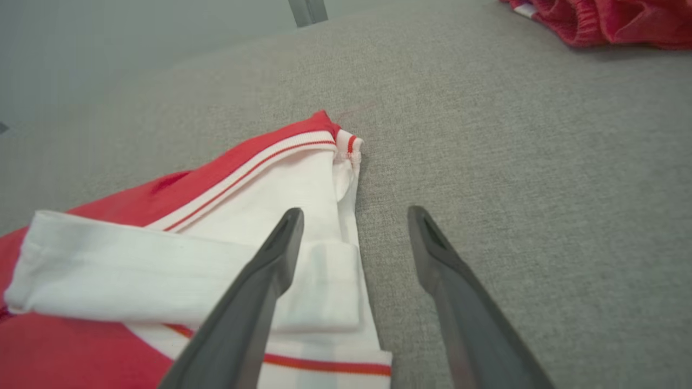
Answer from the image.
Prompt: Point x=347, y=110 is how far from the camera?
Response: Approximately 189 millimetres

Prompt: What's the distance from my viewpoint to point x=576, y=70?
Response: Approximately 168 millimetres

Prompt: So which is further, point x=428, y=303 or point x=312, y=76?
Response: Point x=312, y=76

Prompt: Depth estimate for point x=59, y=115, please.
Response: Approximately 341 millimetres

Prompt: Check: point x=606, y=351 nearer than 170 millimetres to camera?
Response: Yes

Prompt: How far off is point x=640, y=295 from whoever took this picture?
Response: Approximately 97 millimetres

